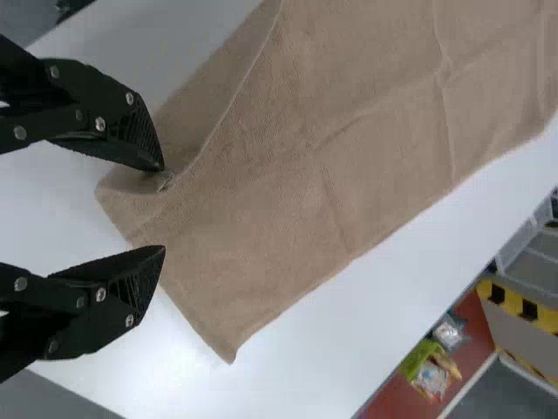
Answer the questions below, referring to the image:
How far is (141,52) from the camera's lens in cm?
25.7

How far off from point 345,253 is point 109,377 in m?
0.278

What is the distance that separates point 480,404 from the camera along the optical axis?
9.355ft

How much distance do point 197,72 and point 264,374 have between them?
0.344 m

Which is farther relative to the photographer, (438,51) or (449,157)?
(449,157)

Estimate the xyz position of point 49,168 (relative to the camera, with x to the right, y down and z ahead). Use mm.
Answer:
(-176, -29, 257)

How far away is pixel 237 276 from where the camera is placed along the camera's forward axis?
35.5cm

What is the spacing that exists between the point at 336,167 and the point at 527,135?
37.2 centimetres

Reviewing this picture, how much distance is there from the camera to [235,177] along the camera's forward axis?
1.051 feet

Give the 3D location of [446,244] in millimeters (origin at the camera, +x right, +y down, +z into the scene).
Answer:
(250, 57, 522)

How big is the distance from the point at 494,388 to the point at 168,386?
3453mm

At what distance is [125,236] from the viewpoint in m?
0.292

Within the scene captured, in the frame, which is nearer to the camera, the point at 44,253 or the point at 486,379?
the point at 44,253

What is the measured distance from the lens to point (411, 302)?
1.709 feet

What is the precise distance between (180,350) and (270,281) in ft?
0.377

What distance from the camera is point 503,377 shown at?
290.8 centimetres

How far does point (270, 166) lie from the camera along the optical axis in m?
0.333

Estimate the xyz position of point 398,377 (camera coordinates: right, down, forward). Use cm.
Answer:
(70.6, 104.7, 209.4)

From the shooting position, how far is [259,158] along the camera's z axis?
32.5cm

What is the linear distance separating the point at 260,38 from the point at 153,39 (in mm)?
89

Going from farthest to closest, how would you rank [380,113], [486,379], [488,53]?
[486,379], [488,53], [380,113]

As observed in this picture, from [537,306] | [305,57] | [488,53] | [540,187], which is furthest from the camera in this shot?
[537,306]

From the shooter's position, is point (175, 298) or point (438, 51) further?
point (438, 51)
